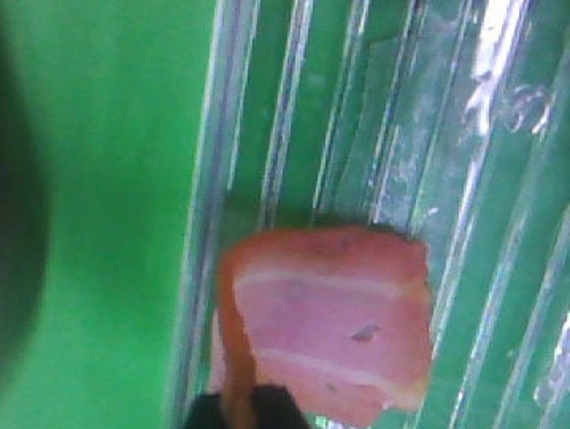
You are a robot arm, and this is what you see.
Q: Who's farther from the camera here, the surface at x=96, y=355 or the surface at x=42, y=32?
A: the surface at x=96, y=355
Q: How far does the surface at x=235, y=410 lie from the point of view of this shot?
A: about 4.3 inches
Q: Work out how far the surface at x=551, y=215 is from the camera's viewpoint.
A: about 7.3 inches
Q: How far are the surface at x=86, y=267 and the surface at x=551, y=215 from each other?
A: about 4.2 inches
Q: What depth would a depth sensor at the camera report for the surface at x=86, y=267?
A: about 7.0 inches
